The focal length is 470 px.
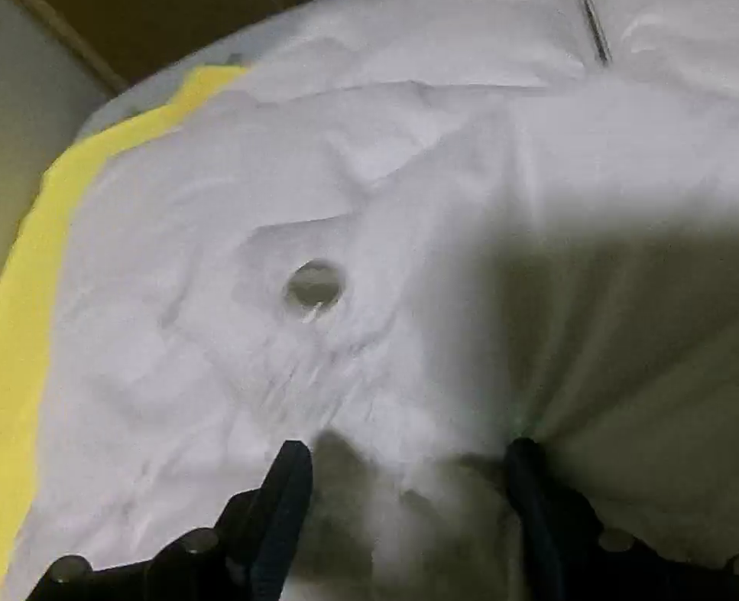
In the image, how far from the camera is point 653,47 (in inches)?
5.36

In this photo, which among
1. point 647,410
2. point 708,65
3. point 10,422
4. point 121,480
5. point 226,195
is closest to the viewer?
point 647,410

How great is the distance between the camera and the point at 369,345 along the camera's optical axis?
13.0 cm

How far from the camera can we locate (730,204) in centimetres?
10.3

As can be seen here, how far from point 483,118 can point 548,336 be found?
7.9 centimetres

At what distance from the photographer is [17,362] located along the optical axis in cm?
29.7

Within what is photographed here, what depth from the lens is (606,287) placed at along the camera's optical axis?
0.109 metres

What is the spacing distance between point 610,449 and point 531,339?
1.35 inches

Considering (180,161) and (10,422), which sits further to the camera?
(10,422)

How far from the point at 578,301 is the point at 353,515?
79 mm

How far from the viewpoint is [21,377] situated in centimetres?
28.4

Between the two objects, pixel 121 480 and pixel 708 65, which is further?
pixel 121 480

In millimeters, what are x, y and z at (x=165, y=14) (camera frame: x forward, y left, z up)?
(676, 376, 518)

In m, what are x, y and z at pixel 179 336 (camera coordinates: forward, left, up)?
(0.168, 0.072, -0.013)

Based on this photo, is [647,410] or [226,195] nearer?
[647,410]

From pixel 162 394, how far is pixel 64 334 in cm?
9.3

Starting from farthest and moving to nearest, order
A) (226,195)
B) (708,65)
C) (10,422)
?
(10,422) > (226,195) > (708,65)

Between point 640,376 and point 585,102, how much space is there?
9.1 cm

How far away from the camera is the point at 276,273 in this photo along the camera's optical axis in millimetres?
156

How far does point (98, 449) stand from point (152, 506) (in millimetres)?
47

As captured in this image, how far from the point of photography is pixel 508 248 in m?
0.125

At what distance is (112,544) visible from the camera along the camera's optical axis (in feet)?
0.462

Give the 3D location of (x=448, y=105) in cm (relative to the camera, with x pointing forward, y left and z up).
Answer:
(15.4, -2.7, 6.9)
